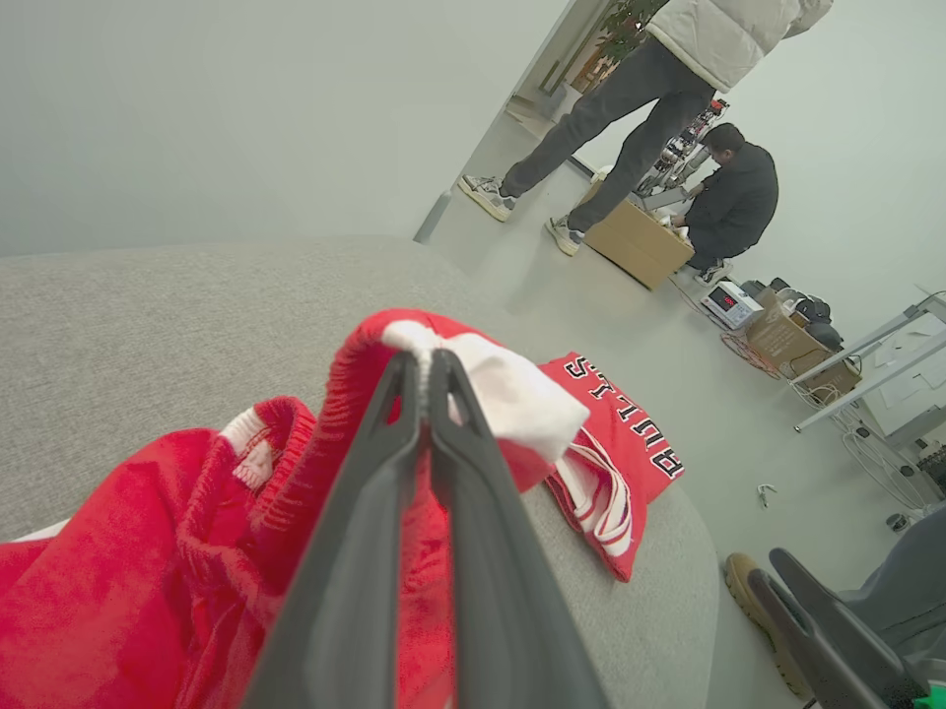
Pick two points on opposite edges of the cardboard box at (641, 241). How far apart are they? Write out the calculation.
True size ≈ 29.1 cm
Edges: (622, 268), (656, 221)
Size in the image = √((656 − 622)² + (268 − 221)²) = 58 px
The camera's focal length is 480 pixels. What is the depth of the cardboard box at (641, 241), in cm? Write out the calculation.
Distance = focal length × true size / size in the image = 480 × 29.1 / 58 = 240.8 cm
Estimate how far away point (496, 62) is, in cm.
91.6
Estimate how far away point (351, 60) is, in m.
0.685
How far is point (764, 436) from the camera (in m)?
1.994
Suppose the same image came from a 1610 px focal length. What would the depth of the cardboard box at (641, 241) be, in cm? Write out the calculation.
Distance = focal length × true size / size in the image = 1610 × 29.1 / 58 = 807.8 cm
